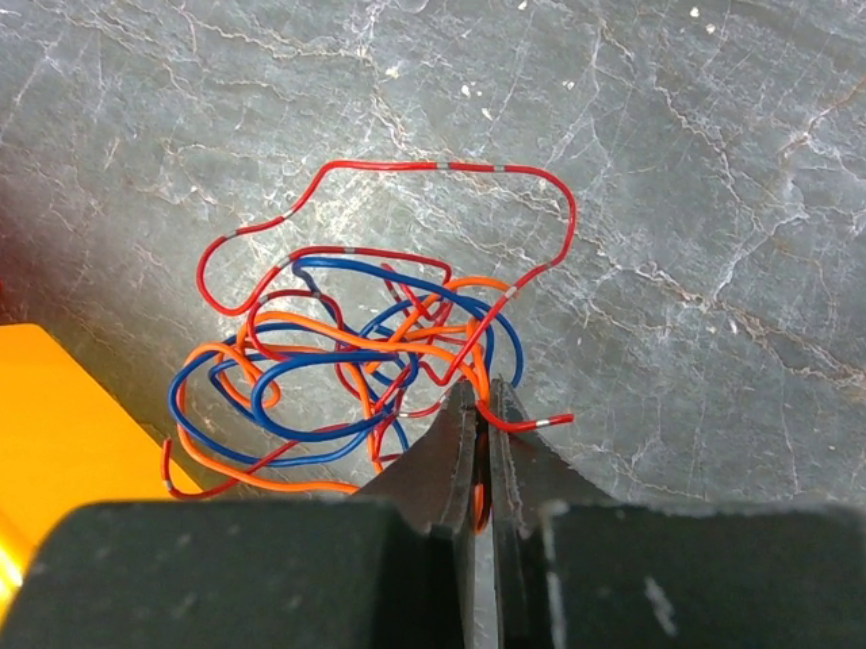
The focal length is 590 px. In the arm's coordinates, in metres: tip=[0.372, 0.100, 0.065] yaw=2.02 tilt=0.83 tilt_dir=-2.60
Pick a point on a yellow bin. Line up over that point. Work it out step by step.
Yellow bin: at (35, 449)
Going straight down, the gripper lands at: (501, 365)
Error right in the picture ≈ -0.136 m
Error up in the picture ≈ -0.022 m
Picture right, in the arm's axes = (cos(yaw), sin(yaw)) = (cos(2.02), sin(2.02)) = (-0.434, 0.901)
Picture up, in the arm's axes = (-sin(yaw), cos(yaw)) = (-0.901, -0.434)
Move = error right × picture right + error up × picture up = -0.136 × (-0.434, 0.901) + (-0.022) × (-0.901, -0.434) = (0.079, -0.113) m
Target = tip + move = (0.372, 0.100) + (0.079, -0.113) = (0.451, -0.013) m
Distance to move = √(0.079² + (-0.113)²) = 0.138 m
Already lined up (within 0.02 m)? 0.138 ≥ 0.02, so no
